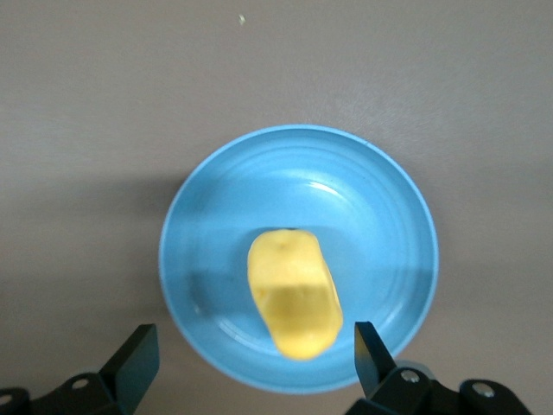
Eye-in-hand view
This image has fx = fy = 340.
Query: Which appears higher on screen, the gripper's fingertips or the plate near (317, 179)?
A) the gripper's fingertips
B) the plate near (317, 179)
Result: B) the plate near (317, 179)
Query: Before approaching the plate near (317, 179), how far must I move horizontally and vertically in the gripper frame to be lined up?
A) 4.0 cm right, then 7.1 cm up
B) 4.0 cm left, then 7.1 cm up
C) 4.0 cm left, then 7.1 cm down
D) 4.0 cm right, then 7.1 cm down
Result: A) 4.0 cm right, then 7.1 cm up
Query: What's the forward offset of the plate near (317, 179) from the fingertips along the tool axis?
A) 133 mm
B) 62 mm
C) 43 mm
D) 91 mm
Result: D) 91 mm
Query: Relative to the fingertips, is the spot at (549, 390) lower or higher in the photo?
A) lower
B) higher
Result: A) lower
